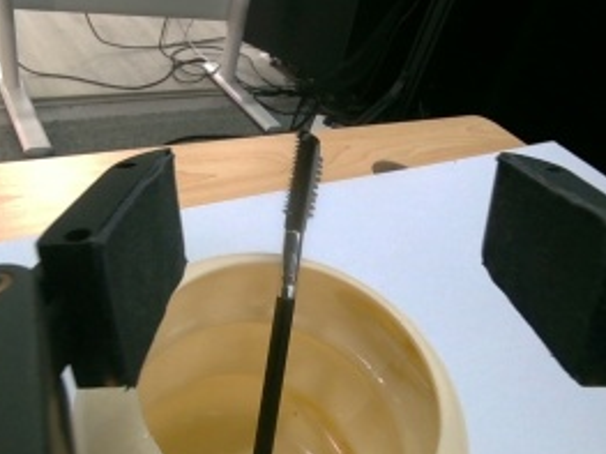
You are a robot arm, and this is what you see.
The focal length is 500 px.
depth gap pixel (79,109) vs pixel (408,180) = 1.264 m
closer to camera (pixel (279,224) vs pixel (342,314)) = pixel (342,314)
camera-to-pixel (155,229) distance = 0.098 m
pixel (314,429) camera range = 0.207 m
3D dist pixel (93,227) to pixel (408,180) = 0.379 m
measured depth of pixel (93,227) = 0.079 m
